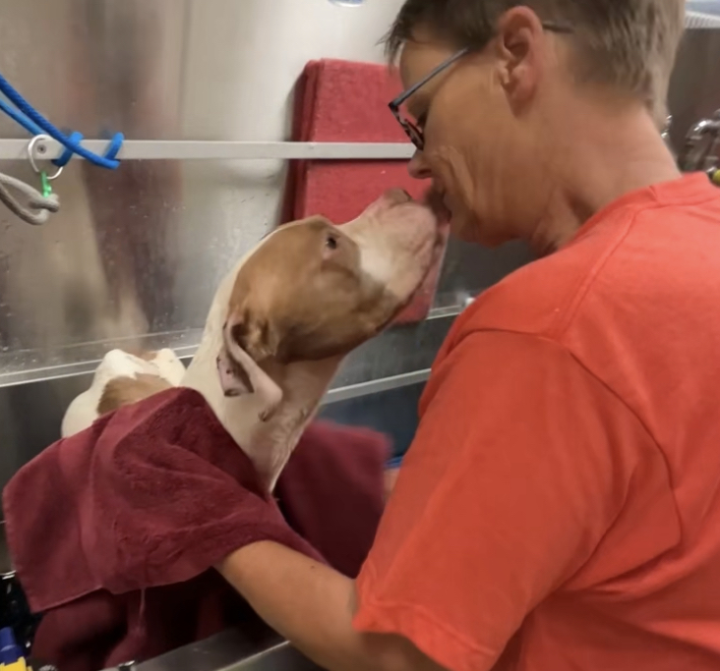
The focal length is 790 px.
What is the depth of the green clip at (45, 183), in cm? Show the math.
Opposite edges: (43, 170), (46, 197)
True span: about 3.7 cm
Span in pixels = sqrt((46 - 43)^2 + (197 - 170)^2) = 27 px
Depth = focal length * true span / span in pixels = 790 * 3.7 / 27 = 108.3 cm
